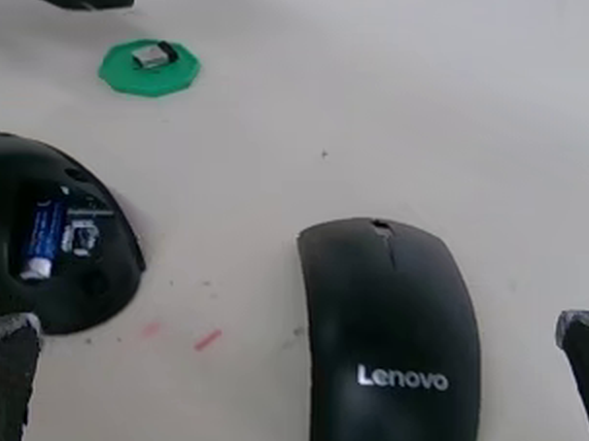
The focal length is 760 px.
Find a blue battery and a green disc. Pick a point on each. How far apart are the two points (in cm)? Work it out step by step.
Blue battery: at (47, 216), depth ≈ 25.4 cm
Green disc: at (121, 72), depth ≈ 36.6 cm
Gap in the image plane ≈ 8.1 cm
Depth gap = 36.6 - 25.4 = 11.2 cm
Distance = √(gap in the image plane² + depth gap²) = √(8.1² + 11.2²) = 13.8 cm
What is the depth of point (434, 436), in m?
0.220
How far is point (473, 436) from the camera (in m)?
0.230
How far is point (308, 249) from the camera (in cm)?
27.1
